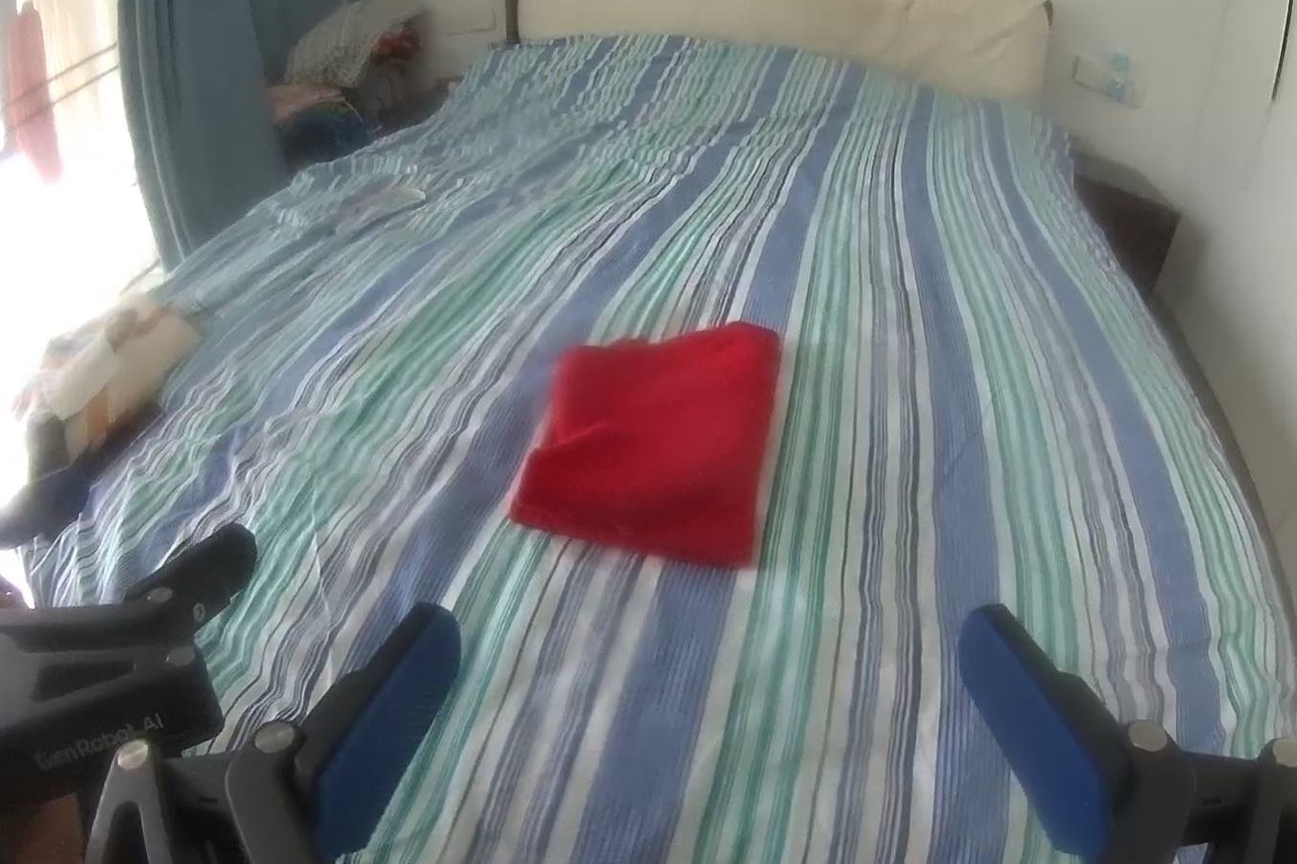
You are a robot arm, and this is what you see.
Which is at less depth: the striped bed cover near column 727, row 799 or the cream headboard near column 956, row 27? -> It's the striped bed cover.
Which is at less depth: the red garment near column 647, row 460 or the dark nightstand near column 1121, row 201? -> It's the red garment.
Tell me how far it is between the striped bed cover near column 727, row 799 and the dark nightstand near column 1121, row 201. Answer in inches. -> Roughly 64.2 inches.
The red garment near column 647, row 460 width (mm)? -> About 185 millimeters across.
